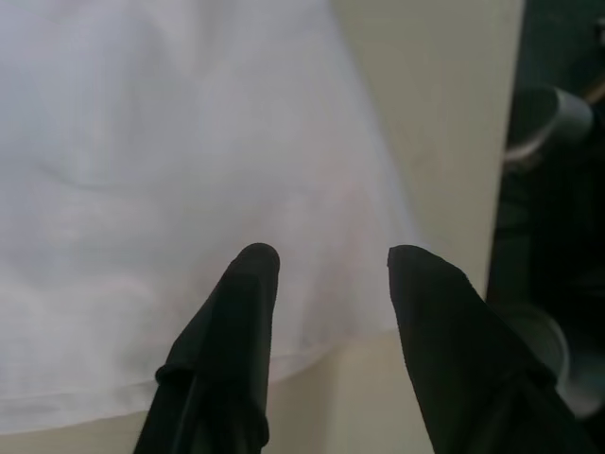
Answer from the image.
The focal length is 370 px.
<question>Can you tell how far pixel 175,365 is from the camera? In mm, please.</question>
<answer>64 mm</answer>
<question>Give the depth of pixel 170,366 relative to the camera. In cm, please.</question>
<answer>6.5 cm</answer>
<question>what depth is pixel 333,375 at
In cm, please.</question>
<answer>13.1 cm</answer>
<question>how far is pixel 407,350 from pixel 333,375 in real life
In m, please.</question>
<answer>0.055 m</answer>
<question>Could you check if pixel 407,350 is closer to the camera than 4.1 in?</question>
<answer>Yes</answer>
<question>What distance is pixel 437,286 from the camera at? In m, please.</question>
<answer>0.077 m</answer>
